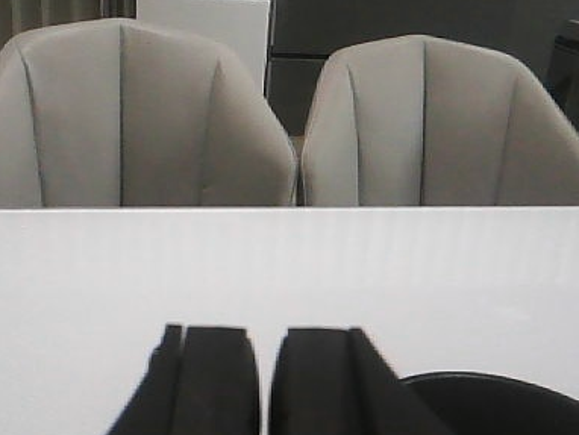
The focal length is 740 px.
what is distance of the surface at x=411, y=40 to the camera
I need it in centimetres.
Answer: 129 cm
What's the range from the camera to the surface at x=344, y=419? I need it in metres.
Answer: 0.10 m
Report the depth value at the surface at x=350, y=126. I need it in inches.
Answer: 47 in
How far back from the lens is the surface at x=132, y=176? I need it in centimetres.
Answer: 115 cm
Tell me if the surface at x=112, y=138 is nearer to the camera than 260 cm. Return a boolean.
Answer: True
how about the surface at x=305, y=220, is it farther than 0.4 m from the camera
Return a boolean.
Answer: True
